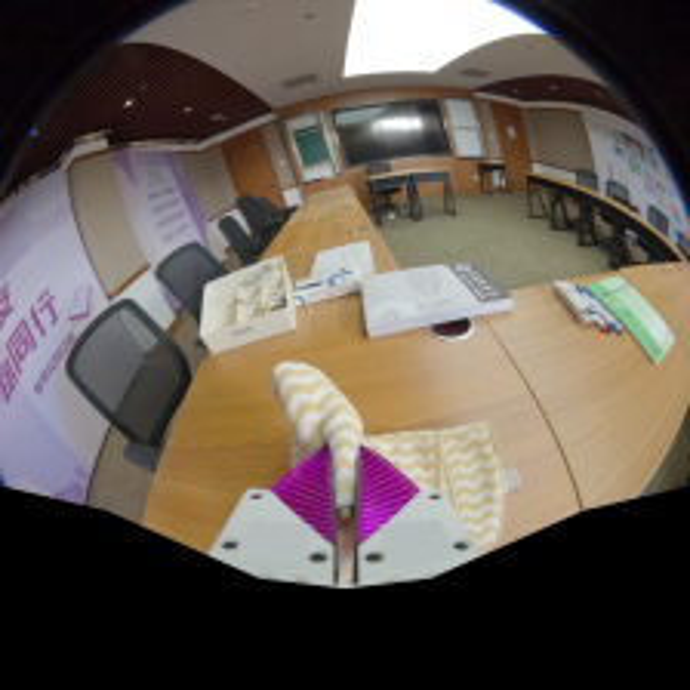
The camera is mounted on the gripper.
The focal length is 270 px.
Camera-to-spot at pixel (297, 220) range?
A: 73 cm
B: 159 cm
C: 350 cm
B
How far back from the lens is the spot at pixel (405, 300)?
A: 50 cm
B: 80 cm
A
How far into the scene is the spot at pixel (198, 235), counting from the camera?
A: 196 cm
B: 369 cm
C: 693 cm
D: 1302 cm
B
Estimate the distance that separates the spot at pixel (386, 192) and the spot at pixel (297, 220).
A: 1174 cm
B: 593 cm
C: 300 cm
C
